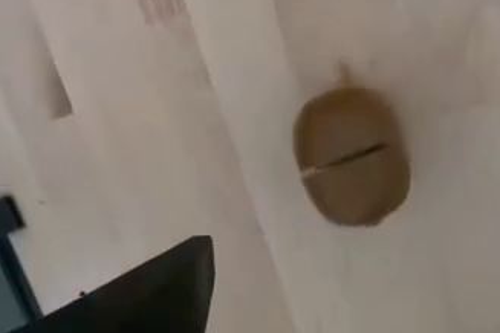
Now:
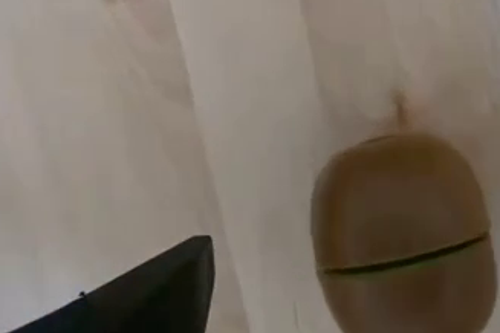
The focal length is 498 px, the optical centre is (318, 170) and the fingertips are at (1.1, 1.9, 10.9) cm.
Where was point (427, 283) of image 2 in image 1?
[364, 171]
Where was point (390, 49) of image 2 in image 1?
[334, 35]
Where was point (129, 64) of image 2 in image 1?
[165, 64]
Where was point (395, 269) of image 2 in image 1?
[346, 163]
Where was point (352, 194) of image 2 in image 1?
[317, 125]
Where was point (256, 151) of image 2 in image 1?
[255, 111]
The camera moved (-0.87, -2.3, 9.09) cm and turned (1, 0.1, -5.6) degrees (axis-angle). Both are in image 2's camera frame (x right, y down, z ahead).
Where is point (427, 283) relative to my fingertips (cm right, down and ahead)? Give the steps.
In image 1: (364, 171)
Lens distortion: small
With the camera's turn undone = (364, 171) rotated by (-1, -0.1, 5.6) degrees = (362, 184)
Shift in y = 184 - 283 = -99 px
Pixels from centre = 184 - 170 = 14 px
Depth = (focal length * move down - pixels from centre * move ahead) / shift = (498 * (-2.3) - 14 * 9.09) / (-99) = (-1145.4 - 127.26) / (-99) = -1272.66 / (-99) = 12.9 cm
Right of the camera = (x - centre x) * depth / focal length = (427 - 318) * 12.9 / 498 = 2.8 cm
Down from the camera = (y - centre y) * depth / focal length = (283 - 170) * 12.9 / 498 = 2.9 cm
Offset = (right, down, depth) - fingertips = (2.8, 2.9, 12.9) - (1.1, 1.9, 10.9) = (1.7, 1.0, 2.0) cm
Between the fingers? maybe
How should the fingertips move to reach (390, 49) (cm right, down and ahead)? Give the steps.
In image 1: (334, 35)
Lens distortion: small
With the camera's turn undone = (334, 35) rotated by (-1, -0.1, 5.6) degrees = (346, 46)
Shift in x = 346 - 390 = -44 px
Pixels from centre = 346 - 318 = 28 px
Depth = (focal length * move right - pixels from centre * move ahead) / shift = (498 * (-0.87) - 28 * 9.09) / (-44) = (-433.26 - 254.52) / (-44) = -687.78 / (-44) = 15.6 cm
Right of the camera = (x - centre x) * depth / focal length = (390 - 318) * 15.6 / 498 = 2.3 cm
Down from the camera = (y - centre y) * depth / focal length = (49 - 170) * 15.6 / 498 = -3.8 cm
Offset = (right, down, depth) - fingertips = (2.3, -3.8, 15.6) - (1.1, 1.9, 10.9) = (1.2, -5.7, 4.7) cm
Between the fingers? no
